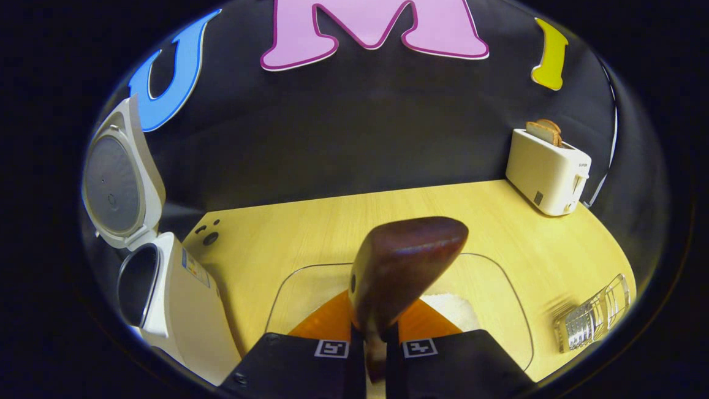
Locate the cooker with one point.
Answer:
[170, 298]

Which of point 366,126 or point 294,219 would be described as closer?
point 366,126

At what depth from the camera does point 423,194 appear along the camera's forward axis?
440 millimetres

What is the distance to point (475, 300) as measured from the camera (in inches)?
7.77

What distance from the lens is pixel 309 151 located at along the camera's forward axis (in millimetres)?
363

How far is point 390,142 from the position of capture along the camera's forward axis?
1.183ft

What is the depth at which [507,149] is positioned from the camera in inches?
14.86

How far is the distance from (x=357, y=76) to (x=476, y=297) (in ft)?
1.326

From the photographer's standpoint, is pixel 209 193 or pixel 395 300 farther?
pixel 209 193

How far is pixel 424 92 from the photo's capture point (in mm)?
275

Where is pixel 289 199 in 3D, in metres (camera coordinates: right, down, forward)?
(-0.161, -0.001, 0.472)

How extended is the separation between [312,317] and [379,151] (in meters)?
0.346

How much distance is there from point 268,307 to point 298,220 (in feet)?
0.750

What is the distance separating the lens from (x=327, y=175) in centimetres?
42.0

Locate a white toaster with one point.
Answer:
(547,171)

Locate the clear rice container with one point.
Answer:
(504,282)

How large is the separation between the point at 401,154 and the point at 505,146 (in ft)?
0.930

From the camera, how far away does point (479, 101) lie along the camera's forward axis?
28.1cm

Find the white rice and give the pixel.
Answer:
(452, 308)

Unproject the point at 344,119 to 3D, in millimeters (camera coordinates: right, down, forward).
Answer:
(-20, -155, 315)

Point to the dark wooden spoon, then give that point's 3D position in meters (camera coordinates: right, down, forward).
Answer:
(406,263), at (0.015, 0.021, 0.054)

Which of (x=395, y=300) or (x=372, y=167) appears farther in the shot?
(x=372, y=167)

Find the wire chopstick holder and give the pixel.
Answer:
(593, 319)
